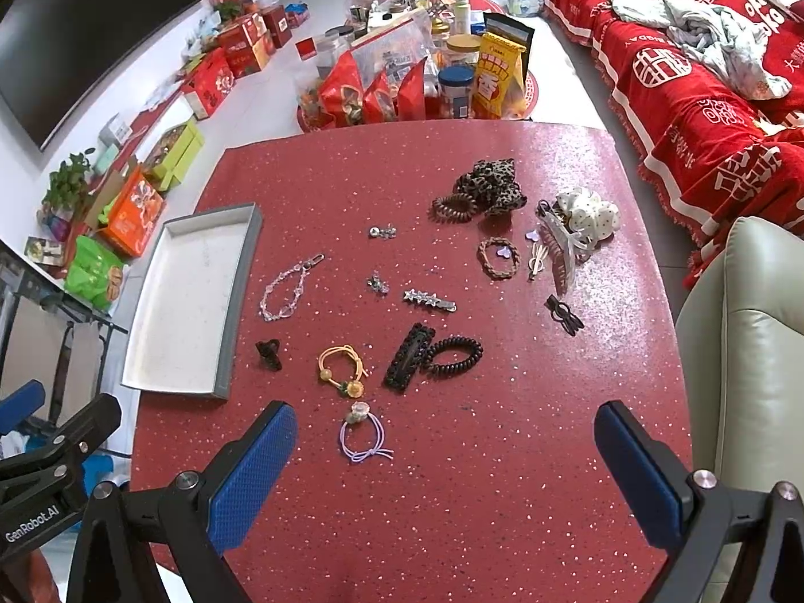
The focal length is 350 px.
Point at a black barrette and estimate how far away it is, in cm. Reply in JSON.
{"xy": [413, 348], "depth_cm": 39.1}
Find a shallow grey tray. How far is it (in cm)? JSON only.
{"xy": [187, 314], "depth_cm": 42.1}
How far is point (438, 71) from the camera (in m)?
0.798
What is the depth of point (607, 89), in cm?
151.7
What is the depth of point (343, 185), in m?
0.510
